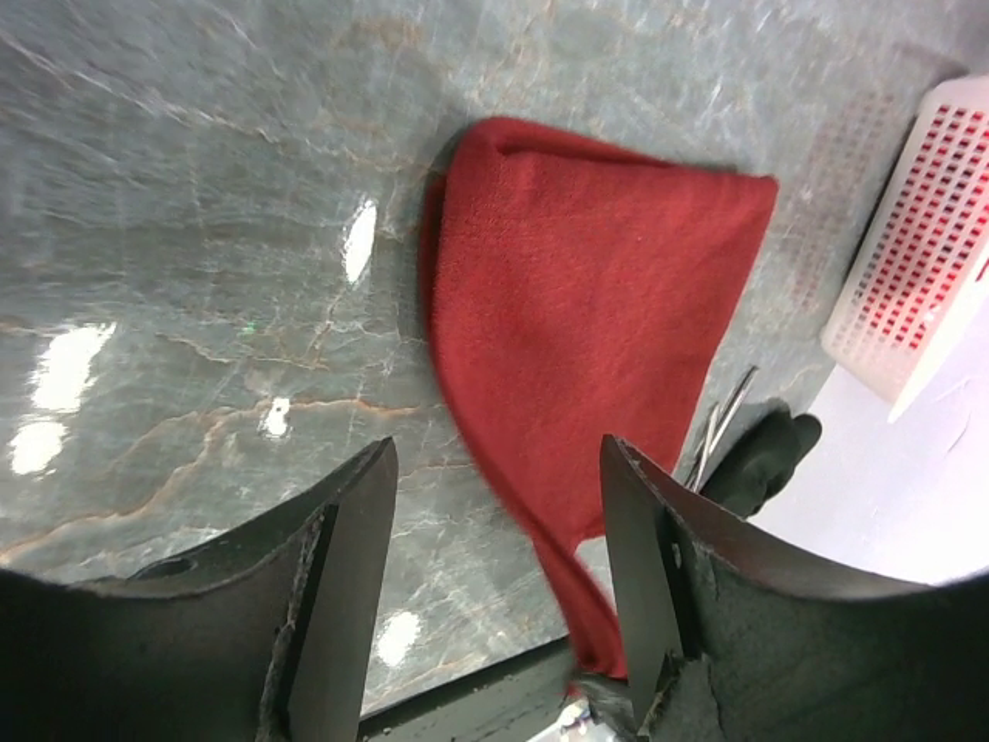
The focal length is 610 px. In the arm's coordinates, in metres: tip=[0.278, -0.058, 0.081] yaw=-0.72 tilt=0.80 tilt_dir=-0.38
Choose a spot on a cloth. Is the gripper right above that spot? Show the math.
Cloth: pixel (584, 263)
Going straight down, the gripper lands at: (333, 331)
Offset right in the image ≈ 0.113 m
Offset up in the image ≈ -0.012 m (measured parallel to the ground, though from here the point appears above the landing spot)
Image right, in the arm's axes = (cos(yaw), sin(yaw)) = (cos(-0.72), sin(-0.72)) = (0.752, -0.659)
Image up, in the arm's axes = (-sin(yaw), cos(yaw)) = (0.659, 0.752)
Move = offset right · image right + offset up · image up = 0.113 · (0.752, -0.659) + (-0.012) · (0.659, 0.752) = (0.077, -0.083) m
Goal = tip + move = (0.278, -0.058) + (0.077, -0.083) = (0.355, -0.141) m
Distance to move = √(0.077² + (-0.083)²) = 0.113 m
Lined up (within 0.02 m)? 0.113 ≥ 0.02, so no
